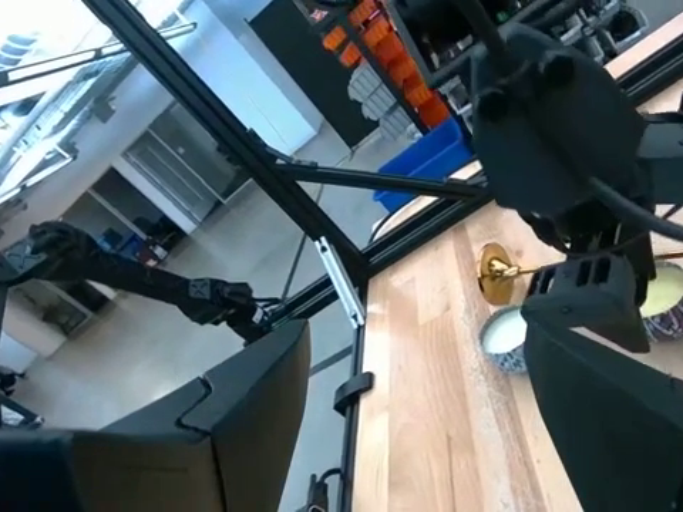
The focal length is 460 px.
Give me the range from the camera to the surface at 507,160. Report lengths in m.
0.188 m
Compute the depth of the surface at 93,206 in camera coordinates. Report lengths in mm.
4892 mm
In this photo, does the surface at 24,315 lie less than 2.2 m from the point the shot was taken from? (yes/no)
no
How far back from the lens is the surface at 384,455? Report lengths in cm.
45.0 cm
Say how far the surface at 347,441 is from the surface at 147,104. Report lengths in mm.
4941 mm
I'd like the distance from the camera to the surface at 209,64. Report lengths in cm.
494.1 cm
